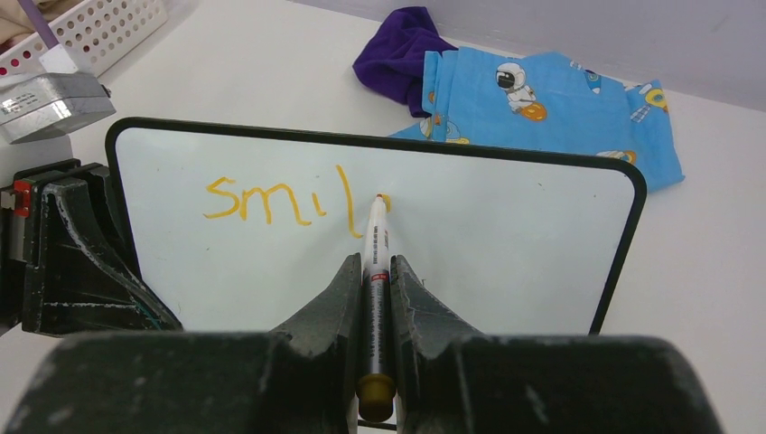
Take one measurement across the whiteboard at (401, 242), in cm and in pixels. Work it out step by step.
Actual size: about 29.6 cm
Edge pixels: (128, 221), (623, 260)
Apparent size = sqrt((623 - 128)^2 + (260 - 221)^2) = 497 px
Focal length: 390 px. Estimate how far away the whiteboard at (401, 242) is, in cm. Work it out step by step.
Distance from the camera = focal length * actual size / apparent size = 390 * 29.6 / 497 = 23.2 cm
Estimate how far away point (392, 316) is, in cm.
10.6
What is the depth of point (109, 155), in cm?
22.7
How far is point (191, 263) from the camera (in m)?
0.250
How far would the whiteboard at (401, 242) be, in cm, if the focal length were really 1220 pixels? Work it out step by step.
Distance from the camera = focal length * actual size / apparent size = 1220 * 29.6 / 497 = 72.7 cm
